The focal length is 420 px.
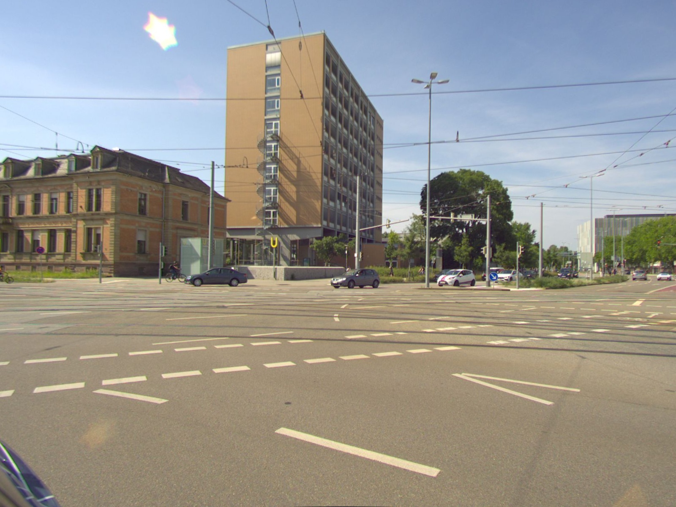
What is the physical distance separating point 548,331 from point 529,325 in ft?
2.75

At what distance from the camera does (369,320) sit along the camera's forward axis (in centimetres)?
1224

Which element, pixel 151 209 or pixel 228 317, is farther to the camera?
pixel 151 209

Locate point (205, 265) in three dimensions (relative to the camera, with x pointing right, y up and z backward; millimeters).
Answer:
(-13811, -1177, -44448)

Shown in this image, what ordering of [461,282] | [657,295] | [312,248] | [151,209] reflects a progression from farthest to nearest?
[312,248] → [151,209] → [461,282] → [657,295]

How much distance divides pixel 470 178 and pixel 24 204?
221 feet

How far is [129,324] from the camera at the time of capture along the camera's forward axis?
10.8 metres

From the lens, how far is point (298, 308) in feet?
49.7

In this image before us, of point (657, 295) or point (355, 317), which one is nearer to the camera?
point (355, 317)

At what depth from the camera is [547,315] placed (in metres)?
14.1

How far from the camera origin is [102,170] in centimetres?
4561

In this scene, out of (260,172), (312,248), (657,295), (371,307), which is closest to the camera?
(371,307)

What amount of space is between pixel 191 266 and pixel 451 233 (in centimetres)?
4640

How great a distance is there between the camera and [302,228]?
68.0m

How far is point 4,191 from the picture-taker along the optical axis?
51288mm

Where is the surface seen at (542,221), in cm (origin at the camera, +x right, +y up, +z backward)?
(1801, 273, -3680)

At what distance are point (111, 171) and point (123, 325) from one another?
39.6m

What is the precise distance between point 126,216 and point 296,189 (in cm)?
2855

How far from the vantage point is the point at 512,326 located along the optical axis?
11.1 meters

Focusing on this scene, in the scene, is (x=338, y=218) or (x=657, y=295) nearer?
(x=657, y=295)

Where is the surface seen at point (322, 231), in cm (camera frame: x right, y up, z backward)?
(-248, 348, -6759)

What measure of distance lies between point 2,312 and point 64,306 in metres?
2.02

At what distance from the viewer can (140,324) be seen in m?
10.9
